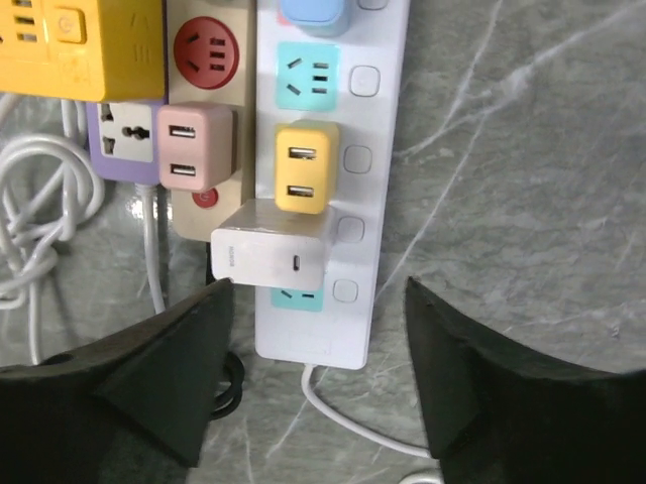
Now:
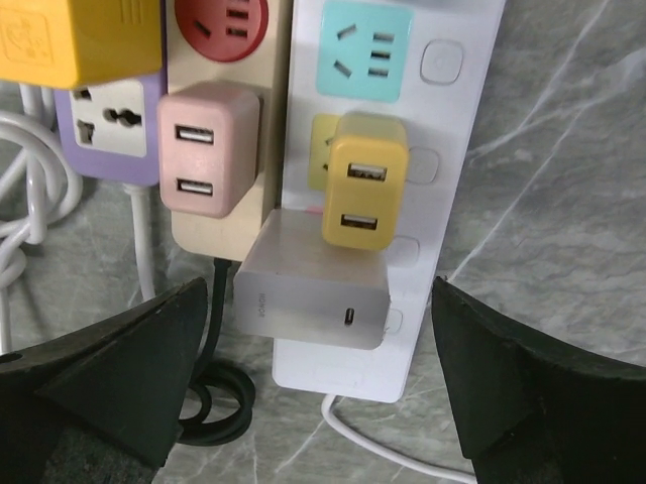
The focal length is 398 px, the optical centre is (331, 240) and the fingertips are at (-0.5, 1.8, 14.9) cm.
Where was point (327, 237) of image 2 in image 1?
[279, 204]
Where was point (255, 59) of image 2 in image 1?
[231, 86]
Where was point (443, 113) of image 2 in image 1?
[370, 118]
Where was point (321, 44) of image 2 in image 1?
[277, 73]
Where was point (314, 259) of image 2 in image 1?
[273, 223]
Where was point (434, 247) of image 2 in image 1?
[376, 225]
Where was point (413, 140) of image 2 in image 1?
[349, 139]
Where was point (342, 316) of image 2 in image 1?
[291, 262]
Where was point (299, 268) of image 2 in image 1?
[259, 227]
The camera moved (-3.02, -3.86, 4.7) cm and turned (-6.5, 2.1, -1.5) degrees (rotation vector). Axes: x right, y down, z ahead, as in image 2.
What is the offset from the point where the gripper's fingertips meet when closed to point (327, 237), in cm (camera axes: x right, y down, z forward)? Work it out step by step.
Same point in image 1: (279, 204)
Lens distortion: small
Corrected for the turn = (279, 204) rotated by (6.5, -2.1, 1.5) degrees = (265, 156)
Disparity in y = 156 - 237 = -81 px
Pixels from centre = 156 - 240 = -84 px
Depth = (focal length * move down - pixels from centre * move ahead) / disparity = (398 * (-3.86) - (-84) * 4.7) / (-81) = (-1536.28 - (-394.8)) / (-81) = -1141.48 / (-81) = 14.1 cm
Right of the camera = (x - centre x) * depth / focal length = (327 - 331) * 14.1 / 398 = -0.1 cm
Down from the camera = (y - centre y) * depth / focal length = (237 - 240) * 14.1 / 398 = -0.1 cm
From the fingertips = (right, down, depth) - fingertips = (-0.1, -0.1, 14.1) - (-0.5, 1.8, 14.9) = (0.4, -1.9, -0.8) cm
Would closing now pinch that exact spot? no
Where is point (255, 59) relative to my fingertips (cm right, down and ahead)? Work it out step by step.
Same point in image 1: (231, 86)
Lens distortion: small
Corrected for the turn = (231, 86) rotated by (6.5, -2.1, 1.5) degrees = (214, 27)
Disparity in x = 214 - 255 = -41 px
Pixels from centre = 214 - 331 = -117 px
Depth = (focal length * move right - pixels from centre * move ahead) / disparity = (398 * (-3.02) - (-117) * 4.7) / (-41) = (-1201.96 - (-549.9)) / (-41) = -652.06 / (-41) = 15.9 cm
Right of the camera = (x - centre x) * depth / focal length = (255 - 331) * 15.9 / 398 = -3.0 cm
Down from the camera = (y - centre y) * depth / focal length = (59 - 240) * 15.9 / 398 = -7.2 cm
From the fingertips = (right, down, depth) - fingertips = (-3.0, -7.2, 15.9) - (-0.5, 1.8, 14.9) = (-2.5, -9.0, 1.0) cm
Would closing now pinch that exact spot? no
